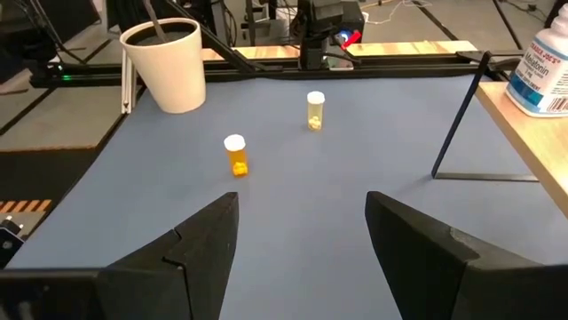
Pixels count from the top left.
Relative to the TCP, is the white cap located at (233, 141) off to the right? no
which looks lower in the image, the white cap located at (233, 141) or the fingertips the fingertips
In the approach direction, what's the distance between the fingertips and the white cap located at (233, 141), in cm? 27.7 centimetres
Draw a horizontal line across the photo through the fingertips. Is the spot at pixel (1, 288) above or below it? below
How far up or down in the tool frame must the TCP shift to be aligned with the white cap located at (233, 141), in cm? 5.7 centimetres down
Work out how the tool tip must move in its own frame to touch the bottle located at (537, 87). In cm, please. 20.1 centimetres to the right, 2.8 centimetres up and 15.1 centimetres forward
